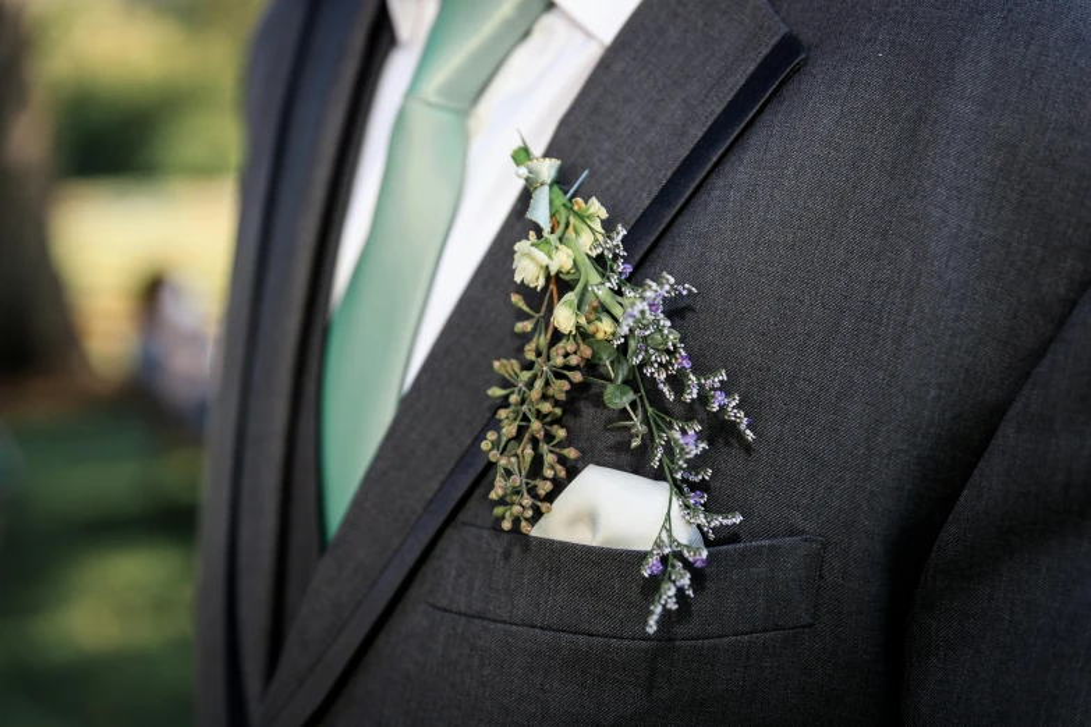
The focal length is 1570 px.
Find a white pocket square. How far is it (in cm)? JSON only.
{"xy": [613, 511], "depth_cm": 44.4}
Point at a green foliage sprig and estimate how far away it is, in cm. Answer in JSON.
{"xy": [623, 379], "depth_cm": 43.4}
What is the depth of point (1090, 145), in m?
0.422
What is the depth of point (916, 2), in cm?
44.8
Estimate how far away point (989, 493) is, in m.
0.422
